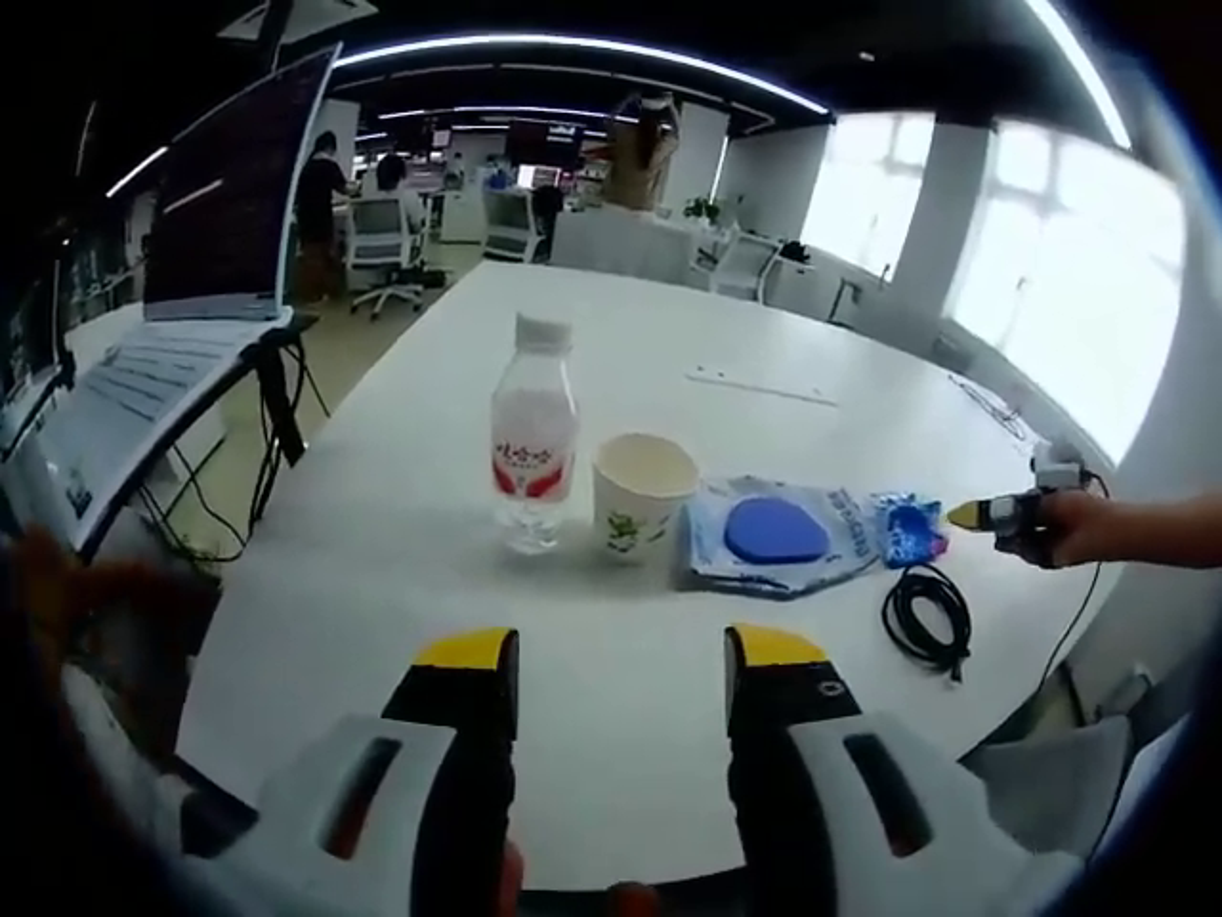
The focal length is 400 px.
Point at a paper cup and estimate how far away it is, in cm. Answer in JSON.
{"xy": [640, 499], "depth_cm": 25.5}
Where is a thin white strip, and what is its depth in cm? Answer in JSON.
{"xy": [758, 390], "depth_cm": 60.4}
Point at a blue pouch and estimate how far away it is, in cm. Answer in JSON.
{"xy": [909, 526], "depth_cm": 36.8}
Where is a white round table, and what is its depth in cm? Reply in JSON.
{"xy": [382, 574], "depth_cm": 24.6}
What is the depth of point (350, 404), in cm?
38.9
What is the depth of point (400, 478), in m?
0.322
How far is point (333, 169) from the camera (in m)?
1.873
